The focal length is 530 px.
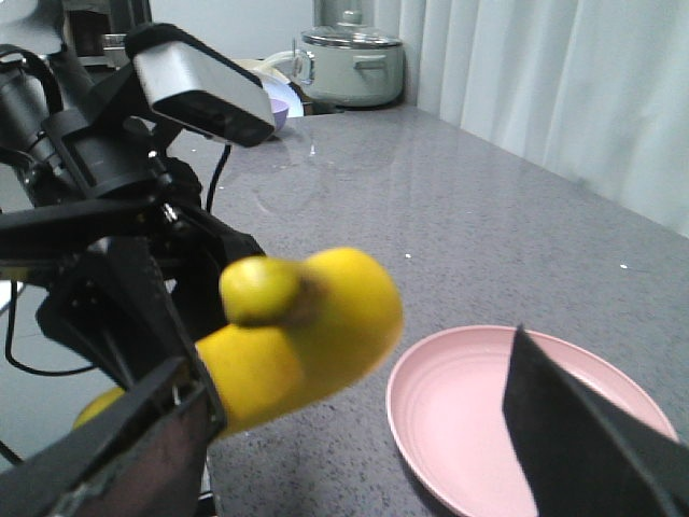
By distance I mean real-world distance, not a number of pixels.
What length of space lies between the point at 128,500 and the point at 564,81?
0.888 m

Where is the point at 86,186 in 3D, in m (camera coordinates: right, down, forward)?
(-0.101, -0.024, 0.213)

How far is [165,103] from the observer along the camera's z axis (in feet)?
0.682

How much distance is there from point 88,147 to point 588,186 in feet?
2.558

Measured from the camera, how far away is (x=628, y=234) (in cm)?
66.4

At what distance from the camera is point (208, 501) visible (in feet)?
1.115

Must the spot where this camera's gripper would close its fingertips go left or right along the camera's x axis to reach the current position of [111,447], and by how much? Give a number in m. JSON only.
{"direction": "left", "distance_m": 0.037}

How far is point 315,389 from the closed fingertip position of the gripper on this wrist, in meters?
0.047

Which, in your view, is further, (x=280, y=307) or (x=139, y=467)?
(x=280, y=307)

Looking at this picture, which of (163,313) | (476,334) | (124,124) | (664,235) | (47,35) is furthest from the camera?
(664,235)

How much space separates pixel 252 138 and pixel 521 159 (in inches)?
28.45

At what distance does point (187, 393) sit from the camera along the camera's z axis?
104 millimetres

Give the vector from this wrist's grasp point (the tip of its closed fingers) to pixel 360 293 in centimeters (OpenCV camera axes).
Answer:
(0.2, -2.0, 1.9)

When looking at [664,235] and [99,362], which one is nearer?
[99,362]

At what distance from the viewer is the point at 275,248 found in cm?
61.5

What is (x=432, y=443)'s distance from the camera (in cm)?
37.3

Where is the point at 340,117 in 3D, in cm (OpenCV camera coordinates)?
(-0.1, -26.1, 108.1)

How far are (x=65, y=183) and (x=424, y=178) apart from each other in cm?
64.4

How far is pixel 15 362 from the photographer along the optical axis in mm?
424

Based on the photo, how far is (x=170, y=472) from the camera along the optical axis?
97mm

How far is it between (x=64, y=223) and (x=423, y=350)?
0.305 meters

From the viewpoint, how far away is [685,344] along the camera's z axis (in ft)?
1.585

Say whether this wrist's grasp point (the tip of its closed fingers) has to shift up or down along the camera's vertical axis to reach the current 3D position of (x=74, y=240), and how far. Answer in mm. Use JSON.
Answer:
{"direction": "up", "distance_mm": 34}

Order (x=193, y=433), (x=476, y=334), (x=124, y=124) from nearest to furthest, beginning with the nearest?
(x=193, y=433), (x=124, y=124), (x=476, y=334)

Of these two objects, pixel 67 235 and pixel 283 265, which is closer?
pixel 283 265

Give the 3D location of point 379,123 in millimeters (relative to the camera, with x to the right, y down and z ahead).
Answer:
(76, -243, 1049)

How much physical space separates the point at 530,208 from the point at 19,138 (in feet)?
2.071
